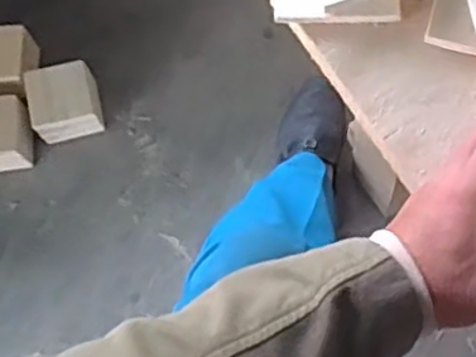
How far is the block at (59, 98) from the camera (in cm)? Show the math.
Edges: (55, 64), (71, 141)
Physical size: about 12.5 cm
Apparent size = sqrt((71 - 55)^2 + (141 - 64)^2) = 79 px
Focal length: about 770 px
Depth = focal length * physical size / apparent size = 770 * 12.5 / 79 = 121.8 cm
